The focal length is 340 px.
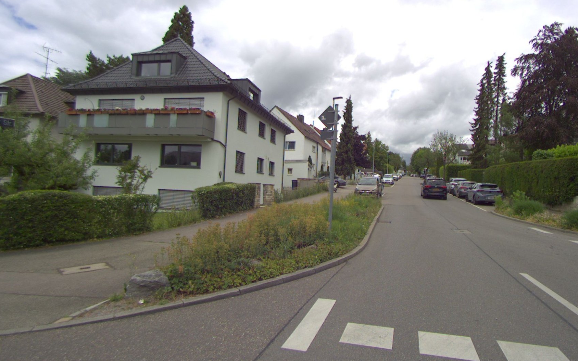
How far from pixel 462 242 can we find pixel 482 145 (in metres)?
45.1

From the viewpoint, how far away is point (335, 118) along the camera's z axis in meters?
8.04

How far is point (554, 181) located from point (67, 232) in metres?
21.8

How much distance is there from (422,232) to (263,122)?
20.1 metres

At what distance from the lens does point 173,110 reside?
1934cm

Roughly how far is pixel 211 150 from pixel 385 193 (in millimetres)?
14650

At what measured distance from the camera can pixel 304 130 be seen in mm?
52263

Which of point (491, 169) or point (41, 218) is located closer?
point (41, 218)

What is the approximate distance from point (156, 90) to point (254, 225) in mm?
17535

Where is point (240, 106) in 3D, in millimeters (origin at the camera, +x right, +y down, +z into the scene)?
(-3290, -4870, 23312)

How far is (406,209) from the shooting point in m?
16.3

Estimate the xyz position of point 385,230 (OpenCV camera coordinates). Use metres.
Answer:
(2.95, 1.45, 10.21)

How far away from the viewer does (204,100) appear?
67.1 ft

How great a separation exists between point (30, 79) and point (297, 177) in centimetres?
2491

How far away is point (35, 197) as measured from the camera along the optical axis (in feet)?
26.5

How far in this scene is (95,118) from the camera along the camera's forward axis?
20676 millimetres

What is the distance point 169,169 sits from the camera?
825 inches

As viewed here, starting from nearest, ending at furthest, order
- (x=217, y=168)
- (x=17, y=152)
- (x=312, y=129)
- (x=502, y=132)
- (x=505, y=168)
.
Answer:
(x=17, y=152)
(x=217, y=168)
(x=505, y=168)
(x=502, y=132)
(x=312, y=129)

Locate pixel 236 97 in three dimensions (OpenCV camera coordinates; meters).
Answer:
(-3.46, -5.36, 22.53)

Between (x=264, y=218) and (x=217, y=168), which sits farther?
(x=217, y=168)

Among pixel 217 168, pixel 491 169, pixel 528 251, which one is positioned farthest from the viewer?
pixel 491 169

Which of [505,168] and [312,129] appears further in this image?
[312,129]

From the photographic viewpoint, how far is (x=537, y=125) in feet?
122
